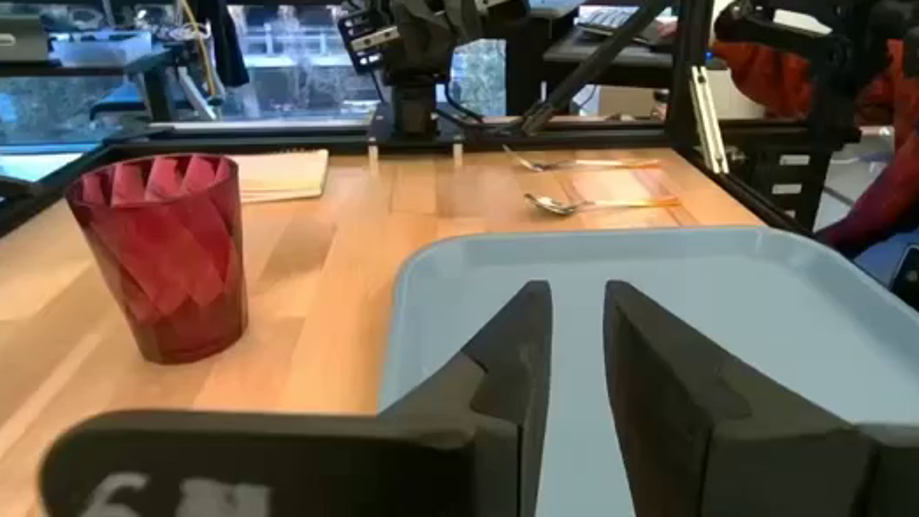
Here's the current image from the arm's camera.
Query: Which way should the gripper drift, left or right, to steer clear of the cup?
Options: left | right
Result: right
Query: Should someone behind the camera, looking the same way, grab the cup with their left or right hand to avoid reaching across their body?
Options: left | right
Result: left
